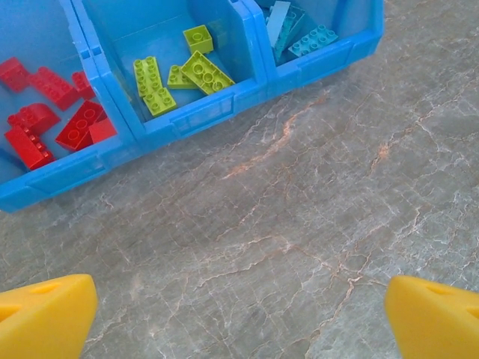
> To swap the lime brick at (200,70) and the red lego at (47,82), which way should someone at the camera slide the lime brick at (200,70), right or left?
left
> One person says the lime brick at (200,70) is left of the red lego at (47,82) in the camera view; another says right. Which word did the correct person use: right or left?
right
